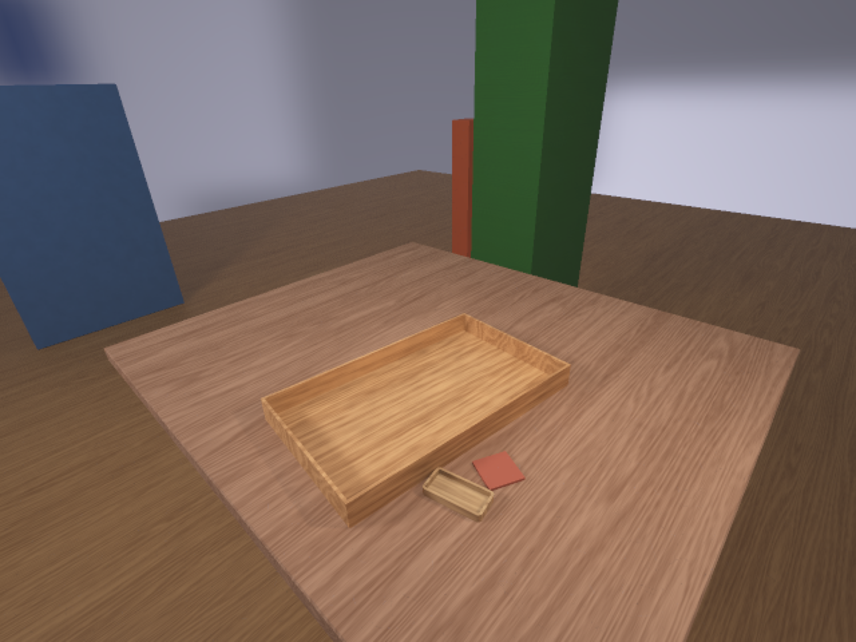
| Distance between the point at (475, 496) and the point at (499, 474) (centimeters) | 4.6 centimetres |
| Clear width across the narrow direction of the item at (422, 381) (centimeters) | 23.0 centimetres |
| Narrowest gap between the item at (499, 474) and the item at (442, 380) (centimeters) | 1.9 centimetres |
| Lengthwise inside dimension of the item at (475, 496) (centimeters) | 7.1 centimetres |
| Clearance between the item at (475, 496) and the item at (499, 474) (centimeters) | 0.6 centimetres |
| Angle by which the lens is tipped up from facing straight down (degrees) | 62° |
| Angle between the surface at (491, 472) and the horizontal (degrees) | 0° |
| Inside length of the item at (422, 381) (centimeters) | 39.1 centimetres |
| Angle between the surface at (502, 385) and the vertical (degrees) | 90° |
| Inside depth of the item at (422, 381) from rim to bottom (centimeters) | 3.4 centimetres |
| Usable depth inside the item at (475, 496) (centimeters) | 0.8 centimetres |
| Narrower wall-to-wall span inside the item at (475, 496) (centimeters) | 3.2 centimetres |
